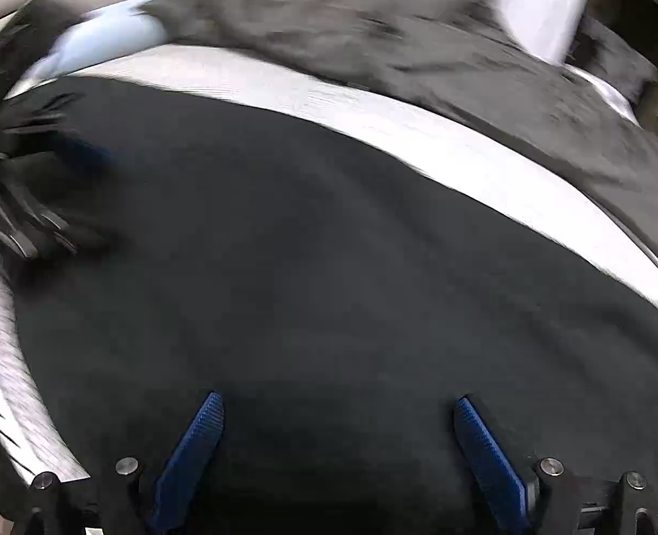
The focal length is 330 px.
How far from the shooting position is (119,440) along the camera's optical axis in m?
0.099

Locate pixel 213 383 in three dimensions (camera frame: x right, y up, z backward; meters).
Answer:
(-0.047, -0.045, -0.122)

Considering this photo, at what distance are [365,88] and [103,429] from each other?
21.94 inches

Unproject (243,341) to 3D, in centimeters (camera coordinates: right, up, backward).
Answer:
(-3.6, -3.1, -13.5)

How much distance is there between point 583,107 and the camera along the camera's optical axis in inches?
19.59

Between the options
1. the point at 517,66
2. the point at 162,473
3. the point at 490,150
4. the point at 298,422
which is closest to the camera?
the point at 162,473

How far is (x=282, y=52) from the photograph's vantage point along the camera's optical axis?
1.742ft

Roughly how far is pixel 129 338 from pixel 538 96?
2.310 ft

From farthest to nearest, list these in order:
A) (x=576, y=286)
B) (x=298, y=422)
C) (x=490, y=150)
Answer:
(x=490, y=150)
(x=576, y=286)
(x=298, y=422)

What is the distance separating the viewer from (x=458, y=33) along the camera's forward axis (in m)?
0.509

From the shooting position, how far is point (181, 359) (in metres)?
0.126

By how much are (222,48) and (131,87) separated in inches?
15.58

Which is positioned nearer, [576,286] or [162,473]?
[162,473]

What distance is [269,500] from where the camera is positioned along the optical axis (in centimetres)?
9.4

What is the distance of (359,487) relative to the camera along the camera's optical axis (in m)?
0.100

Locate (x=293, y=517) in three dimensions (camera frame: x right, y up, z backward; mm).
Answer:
(-13, -87, -91)

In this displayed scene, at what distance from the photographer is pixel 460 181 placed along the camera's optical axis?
29.7 cm

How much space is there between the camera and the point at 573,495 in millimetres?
49

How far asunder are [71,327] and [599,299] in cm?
34.2

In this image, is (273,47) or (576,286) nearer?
(576,286)

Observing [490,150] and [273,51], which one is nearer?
[490,150]

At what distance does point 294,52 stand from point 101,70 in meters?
0.394
